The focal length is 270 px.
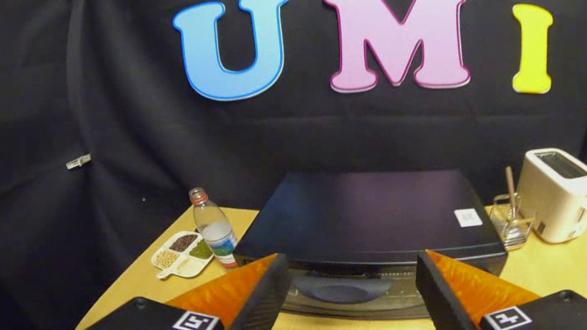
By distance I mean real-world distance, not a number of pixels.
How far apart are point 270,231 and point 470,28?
667mm

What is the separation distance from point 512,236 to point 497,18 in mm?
608

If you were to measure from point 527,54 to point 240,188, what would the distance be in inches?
36.49

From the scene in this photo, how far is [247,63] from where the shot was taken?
63.7cm

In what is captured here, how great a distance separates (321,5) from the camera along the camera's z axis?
21.24 inches

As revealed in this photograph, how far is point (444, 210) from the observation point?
0.33 metres

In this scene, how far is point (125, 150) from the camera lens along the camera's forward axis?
0.79 metres

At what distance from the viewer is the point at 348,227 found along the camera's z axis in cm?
34.3

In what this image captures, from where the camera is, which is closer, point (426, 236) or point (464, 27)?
point (426, 236)

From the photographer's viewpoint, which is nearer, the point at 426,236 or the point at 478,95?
the point at 426,236

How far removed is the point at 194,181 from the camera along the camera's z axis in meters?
0.82

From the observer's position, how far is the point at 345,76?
1.996 ft

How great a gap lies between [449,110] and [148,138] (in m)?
0.86

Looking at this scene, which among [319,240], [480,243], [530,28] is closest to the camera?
[480,243]

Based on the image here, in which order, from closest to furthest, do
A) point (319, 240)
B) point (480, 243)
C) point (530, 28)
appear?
point (480, 243), point (319, 240), point (530, 28)

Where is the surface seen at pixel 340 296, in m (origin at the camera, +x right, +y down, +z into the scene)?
(0.048, 0.190, 0.304)

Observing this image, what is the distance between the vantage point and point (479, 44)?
1.628 feet

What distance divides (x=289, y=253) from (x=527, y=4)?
0.86 metres

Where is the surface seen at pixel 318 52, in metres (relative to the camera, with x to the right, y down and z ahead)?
(0.048, -0.302, 0.594)

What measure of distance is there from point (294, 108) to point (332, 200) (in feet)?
1.13

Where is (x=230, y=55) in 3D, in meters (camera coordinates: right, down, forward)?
(-0.173, -0.308, 0.635)

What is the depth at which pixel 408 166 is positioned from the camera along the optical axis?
26.68 inches
